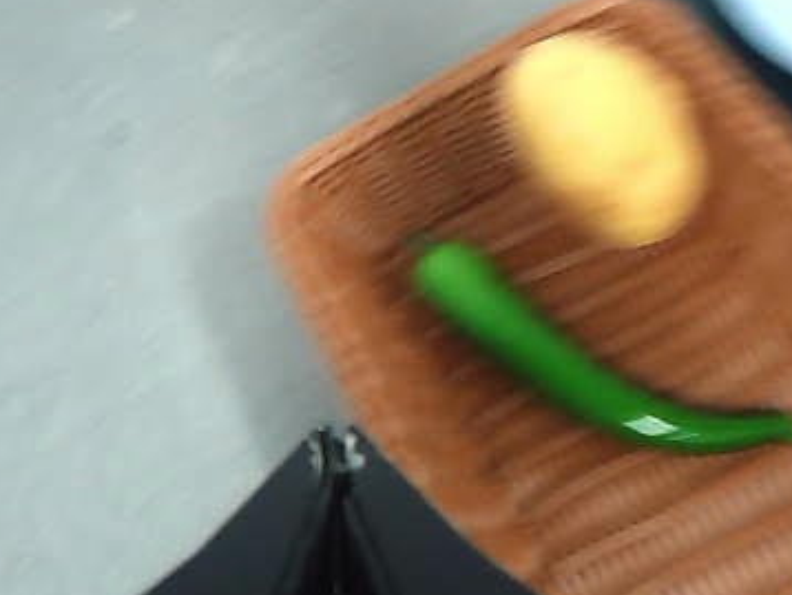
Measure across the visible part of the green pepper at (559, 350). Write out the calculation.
True size ≈ 14.4 cm
Opposite edges: (415, 274), (744, 447)
Apparent size = √((744 - 415)² + (447 - 274)²) = 372 px
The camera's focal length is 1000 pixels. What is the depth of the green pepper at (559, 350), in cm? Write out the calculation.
Depth = focal length · true size / apparent size = 1000 · 14.4 / 372 = 38.7 cm
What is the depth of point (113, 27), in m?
0.611
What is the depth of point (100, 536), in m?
0.466
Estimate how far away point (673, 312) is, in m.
0.417
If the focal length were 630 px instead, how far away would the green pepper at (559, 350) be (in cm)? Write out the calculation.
Depth = focal length · true size / apparent size = 630 · 14.4 / 372 = 24.4 cm
